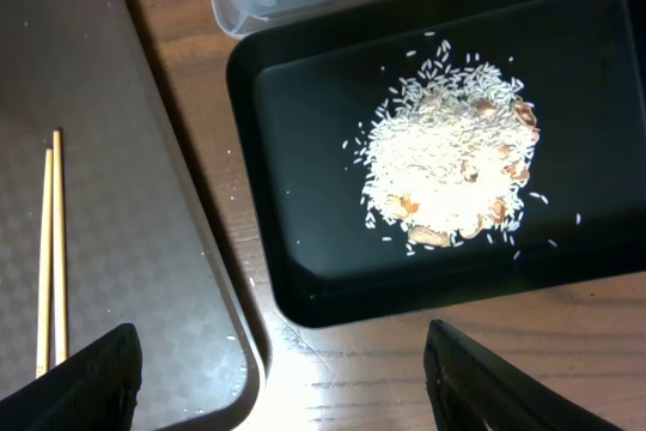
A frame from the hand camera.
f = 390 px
left/right shift for the black tray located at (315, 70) ... Right: 26 millimetres
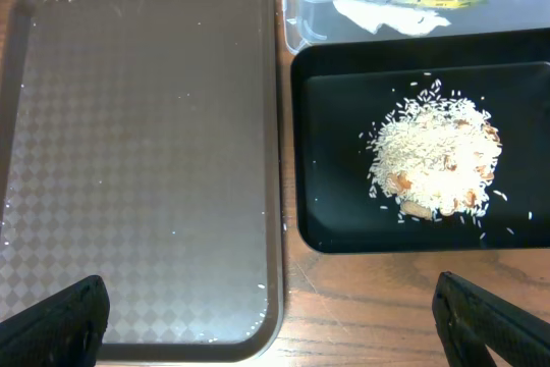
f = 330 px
left/right shift for the black tray located at (524, 67) ... Right: 251 millimetres
